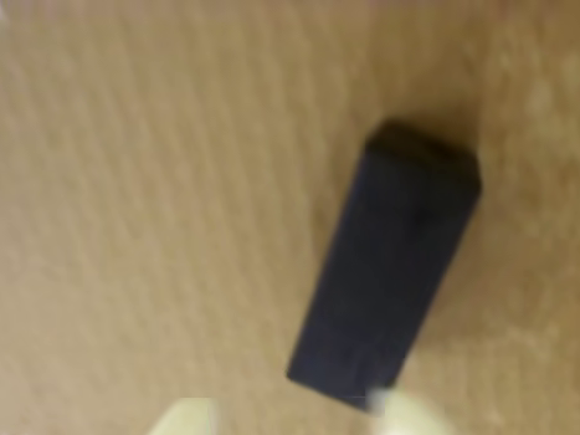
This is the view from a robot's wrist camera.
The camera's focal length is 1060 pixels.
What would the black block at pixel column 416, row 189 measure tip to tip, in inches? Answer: 1.4 inches
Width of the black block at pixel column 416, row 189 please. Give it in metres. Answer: 0.014 metres
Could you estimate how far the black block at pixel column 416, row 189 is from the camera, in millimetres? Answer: 128 millimetres
